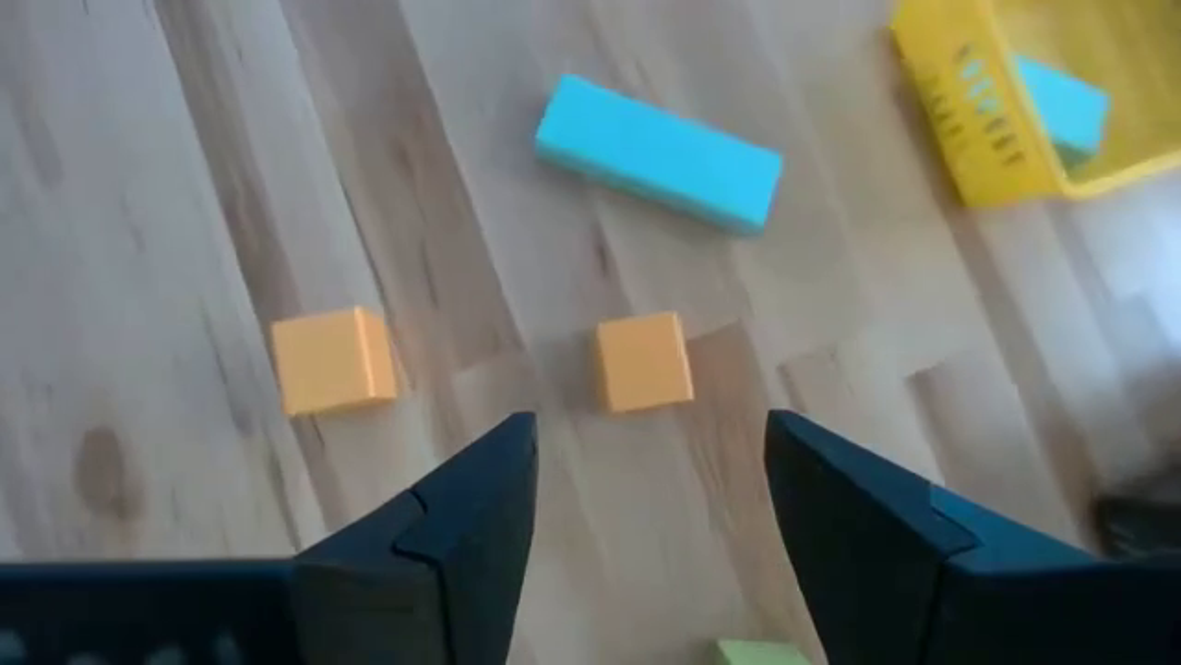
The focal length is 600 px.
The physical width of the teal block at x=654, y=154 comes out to 3 centimeters.
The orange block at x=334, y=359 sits 19 centimeters from the camera.
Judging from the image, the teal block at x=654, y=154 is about 9 centimeters long.
